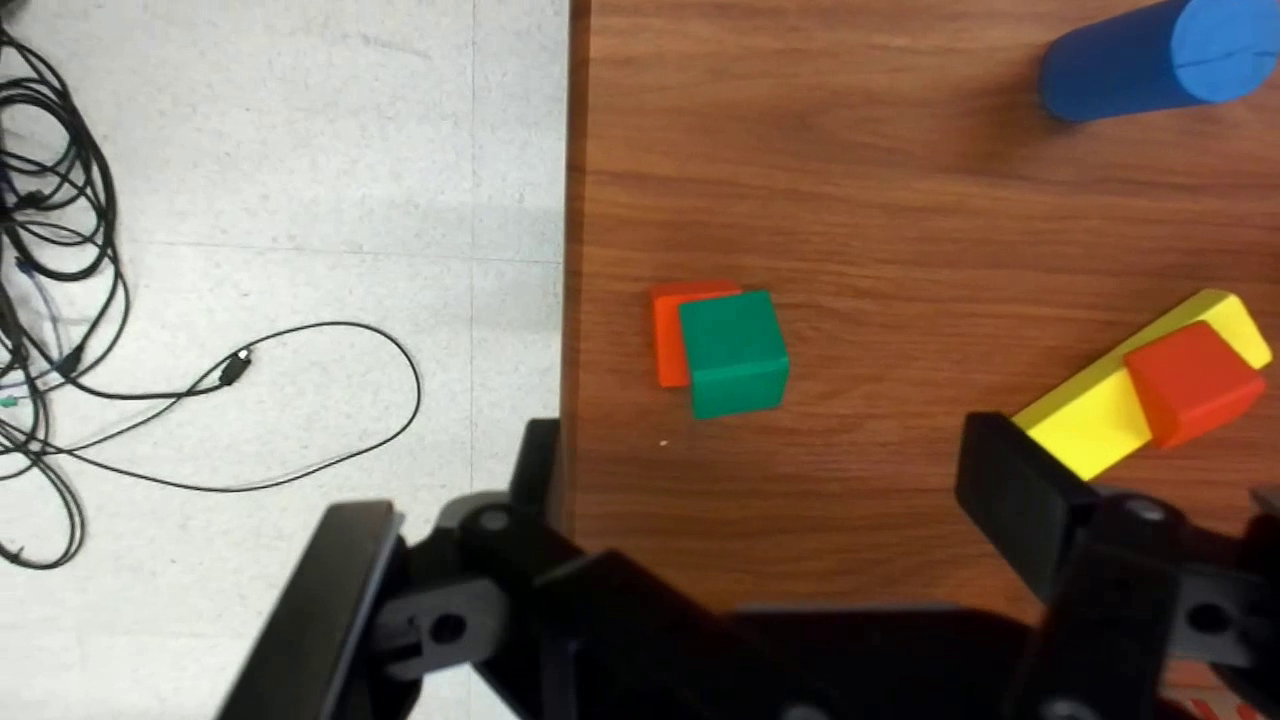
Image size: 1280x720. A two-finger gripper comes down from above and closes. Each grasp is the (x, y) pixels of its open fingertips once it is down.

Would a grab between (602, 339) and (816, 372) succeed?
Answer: Yes

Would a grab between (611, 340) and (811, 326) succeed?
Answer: Yes

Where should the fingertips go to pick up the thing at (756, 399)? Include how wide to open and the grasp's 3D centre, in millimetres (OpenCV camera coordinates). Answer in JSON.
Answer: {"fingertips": [[622, 350], [801, 342]], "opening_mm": 61, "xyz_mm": [25, -4, 251]}

